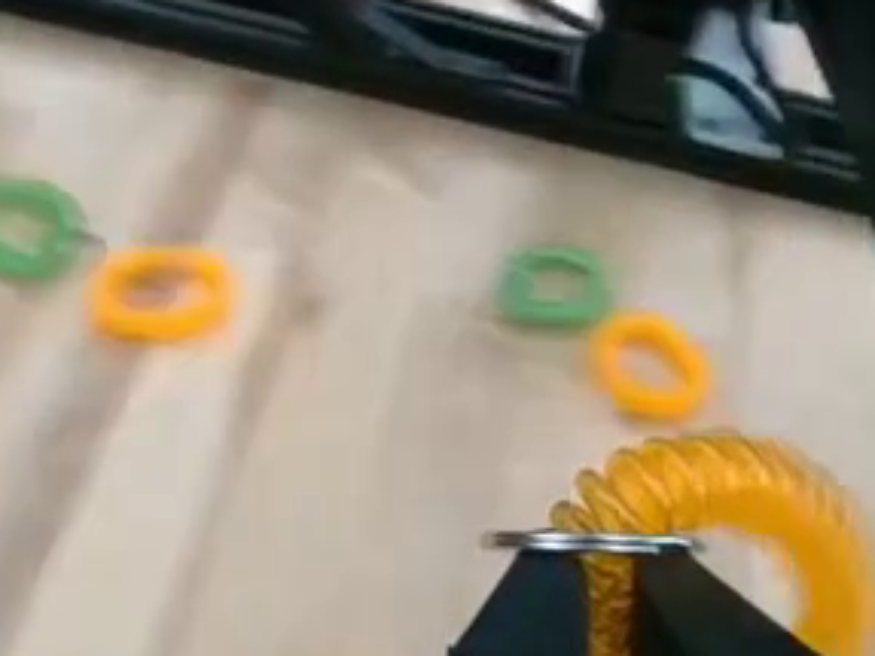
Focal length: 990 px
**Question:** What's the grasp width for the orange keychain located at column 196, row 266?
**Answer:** 0.054 m

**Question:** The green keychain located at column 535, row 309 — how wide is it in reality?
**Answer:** 0.049 m

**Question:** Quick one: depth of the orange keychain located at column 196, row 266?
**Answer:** 0.397 m

